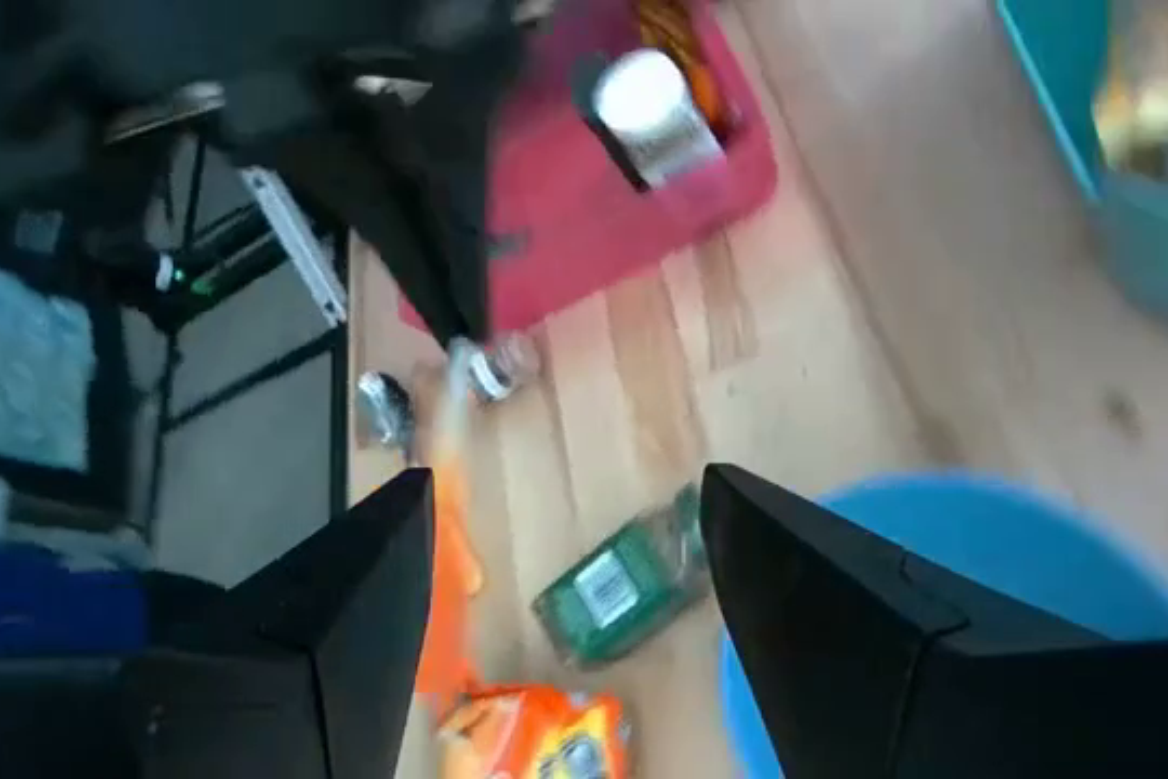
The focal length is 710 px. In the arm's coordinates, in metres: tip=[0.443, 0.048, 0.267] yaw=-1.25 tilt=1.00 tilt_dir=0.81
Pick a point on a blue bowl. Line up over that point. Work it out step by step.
Blue bowl: at (974, 522)
Spot straight below the gripper: (912, 659)
Gap right in the picture ≈ 0.039 m
Gap up in the picture ≈ 0.043 m
Picture right, in the arm's axes = (cos(yaw), sin(yaw)) = (cos(-1.25), sin(-1.25)) = (0.315, -0.949)
Picture up, in the arm's axes = (-sin(yaw), cos(yaw)) = (0.949, 0.315)
Move = gap right × picture right + gap up × picture up = 0.039 × (0.315, -0.949) + 0.043 × (0.949, 0.315) = (0.053, -0.023) m
New position = tip + move = (0.443, 0.048) + (0.053, -0.023) = (0.496, 0.025) m
Length of the move = √(0.053² + (-0.023)²) = 0.058 m
Lined up already (within 0.02 m)? 0.058 ≥ 0.02, so no
